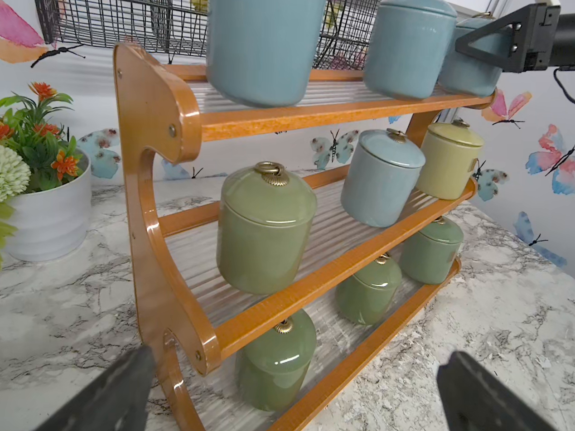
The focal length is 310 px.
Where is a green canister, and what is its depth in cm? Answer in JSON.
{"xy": [273, 362], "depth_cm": 26.9}
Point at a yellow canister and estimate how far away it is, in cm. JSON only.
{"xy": [451, 143], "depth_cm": 41.5}
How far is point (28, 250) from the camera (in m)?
0.382
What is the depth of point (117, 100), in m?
0.219
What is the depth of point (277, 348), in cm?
27.6
